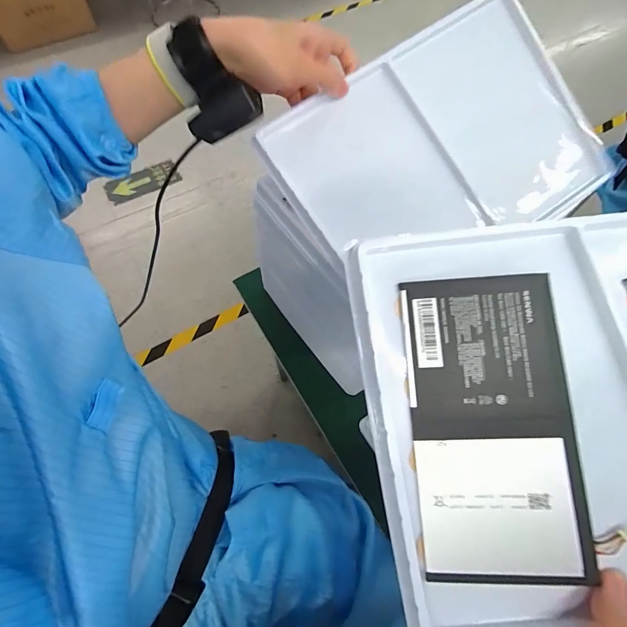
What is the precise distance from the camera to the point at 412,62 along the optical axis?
0.451 metres

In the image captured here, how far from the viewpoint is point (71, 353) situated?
0.677ft

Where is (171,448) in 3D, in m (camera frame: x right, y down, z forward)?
(-0.112, 0.105, 0.282)

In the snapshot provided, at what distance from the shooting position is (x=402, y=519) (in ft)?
0.685

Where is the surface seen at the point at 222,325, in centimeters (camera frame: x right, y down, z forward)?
(-29.2, 3.7, 113.5)

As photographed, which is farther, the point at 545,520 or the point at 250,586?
the point at 250,586

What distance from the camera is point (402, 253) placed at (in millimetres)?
235

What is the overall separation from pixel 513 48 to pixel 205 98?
0.349 meters

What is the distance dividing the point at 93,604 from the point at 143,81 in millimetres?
395

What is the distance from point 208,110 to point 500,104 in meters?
0.372

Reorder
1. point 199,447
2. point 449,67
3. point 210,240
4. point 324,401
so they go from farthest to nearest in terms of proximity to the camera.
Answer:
1. point 210,240
2. point 324,401
3. point 449,67
4. point 199,447

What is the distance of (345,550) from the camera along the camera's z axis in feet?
1.242

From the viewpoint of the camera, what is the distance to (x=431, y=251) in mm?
238

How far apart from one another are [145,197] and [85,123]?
3.860 feet

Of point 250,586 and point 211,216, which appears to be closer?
point 250,586

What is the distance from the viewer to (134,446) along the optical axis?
0.221 meters

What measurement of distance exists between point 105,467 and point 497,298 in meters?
0.252

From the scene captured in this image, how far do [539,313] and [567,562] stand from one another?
0.137 metres

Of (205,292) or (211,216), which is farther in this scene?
(211,216)

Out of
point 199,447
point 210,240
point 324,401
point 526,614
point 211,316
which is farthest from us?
point 210,240

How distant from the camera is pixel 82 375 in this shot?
0.681 feet

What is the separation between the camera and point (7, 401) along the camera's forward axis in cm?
18.2

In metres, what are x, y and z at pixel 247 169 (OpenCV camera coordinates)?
(-0.271, -0.591, 1.422)
